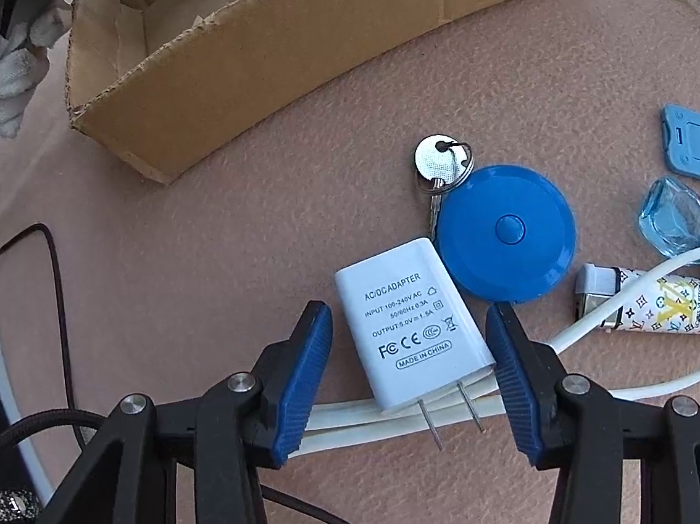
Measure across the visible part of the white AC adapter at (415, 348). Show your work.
Actual size ≈ 3.3 cm
Edge pixels: (364, 369), (475, 324)
Size in pixels = √((475 − 364)² + (369 − 324)²) = 120 px
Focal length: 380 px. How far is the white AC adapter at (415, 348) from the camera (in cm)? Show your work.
Depth = focal length × actual size ÷ size in pixels = 380 × 3.3 ÷ 120 = 10.4 cm
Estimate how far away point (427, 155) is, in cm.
14.8
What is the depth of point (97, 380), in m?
0.128
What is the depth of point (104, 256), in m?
0.147
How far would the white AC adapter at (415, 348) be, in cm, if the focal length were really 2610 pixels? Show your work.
Depth = focal length × actual size ÷ size in pixels = 2610 × 3.3 ÷ 120 = 71.8 cm
